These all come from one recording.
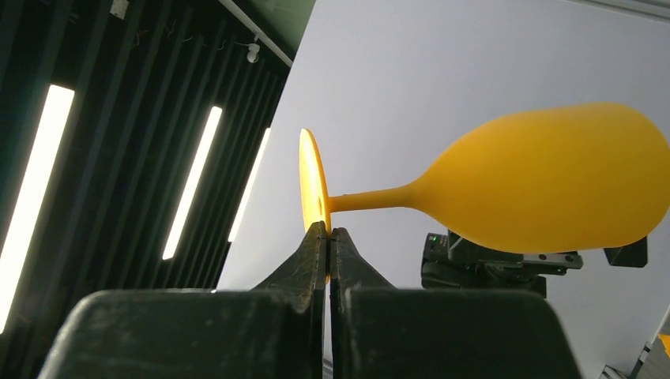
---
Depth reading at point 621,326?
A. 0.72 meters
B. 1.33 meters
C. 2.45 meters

A.

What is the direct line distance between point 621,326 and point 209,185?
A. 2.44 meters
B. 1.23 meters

A.

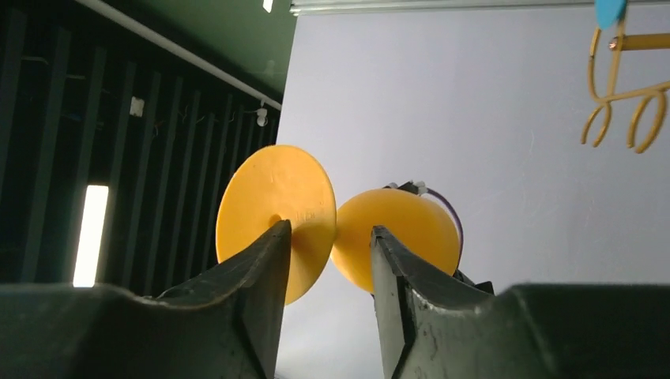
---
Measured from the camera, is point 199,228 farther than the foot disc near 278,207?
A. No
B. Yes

B.

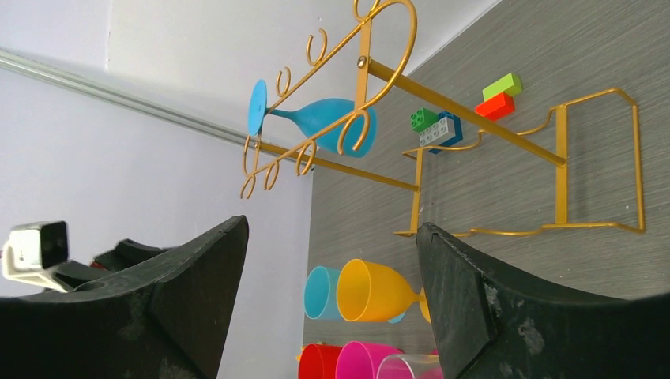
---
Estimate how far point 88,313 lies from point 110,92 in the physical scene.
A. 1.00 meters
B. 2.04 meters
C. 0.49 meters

A.

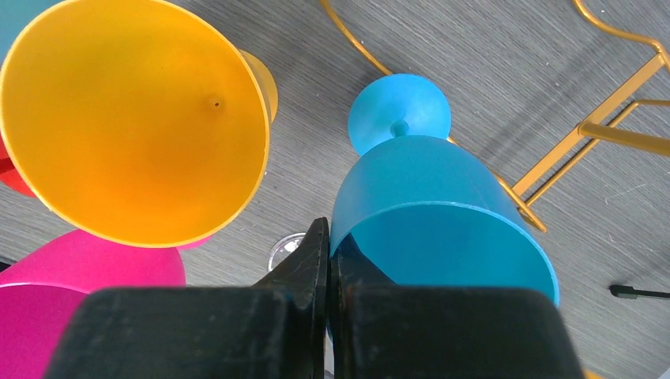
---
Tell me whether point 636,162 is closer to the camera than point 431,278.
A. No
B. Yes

A.

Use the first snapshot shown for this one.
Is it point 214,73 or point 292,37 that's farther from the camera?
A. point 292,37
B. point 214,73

A.

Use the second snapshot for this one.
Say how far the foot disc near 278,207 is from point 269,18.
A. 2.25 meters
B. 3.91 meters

A.

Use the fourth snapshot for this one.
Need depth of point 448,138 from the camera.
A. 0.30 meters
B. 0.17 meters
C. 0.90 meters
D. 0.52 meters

A.

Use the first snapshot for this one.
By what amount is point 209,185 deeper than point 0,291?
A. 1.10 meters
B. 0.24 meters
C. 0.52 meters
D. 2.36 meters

A.

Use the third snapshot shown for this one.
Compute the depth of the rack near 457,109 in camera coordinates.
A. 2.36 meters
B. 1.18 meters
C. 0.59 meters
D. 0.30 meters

D.

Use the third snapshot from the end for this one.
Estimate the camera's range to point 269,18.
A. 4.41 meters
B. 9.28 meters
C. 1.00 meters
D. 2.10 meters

D.

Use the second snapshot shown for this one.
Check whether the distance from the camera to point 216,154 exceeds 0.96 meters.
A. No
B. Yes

B.

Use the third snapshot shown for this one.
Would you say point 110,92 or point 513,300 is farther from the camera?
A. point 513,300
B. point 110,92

B.

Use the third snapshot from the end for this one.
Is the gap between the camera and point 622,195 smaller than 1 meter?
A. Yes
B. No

A.

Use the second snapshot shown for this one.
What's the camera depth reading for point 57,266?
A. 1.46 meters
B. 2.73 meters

A.

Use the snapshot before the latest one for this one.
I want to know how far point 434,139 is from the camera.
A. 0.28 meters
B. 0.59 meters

B.

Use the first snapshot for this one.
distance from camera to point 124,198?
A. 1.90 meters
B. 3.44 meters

A.

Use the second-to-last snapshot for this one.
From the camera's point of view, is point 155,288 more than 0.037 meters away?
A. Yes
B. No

A.

